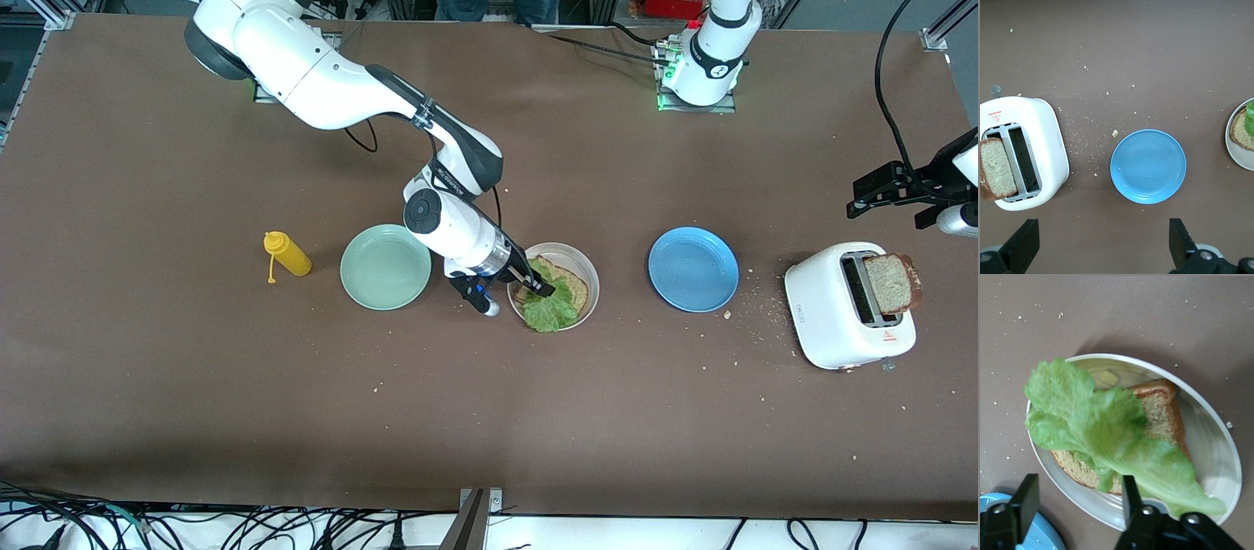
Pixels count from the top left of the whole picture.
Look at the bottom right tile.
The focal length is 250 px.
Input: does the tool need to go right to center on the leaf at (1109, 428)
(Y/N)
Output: Y
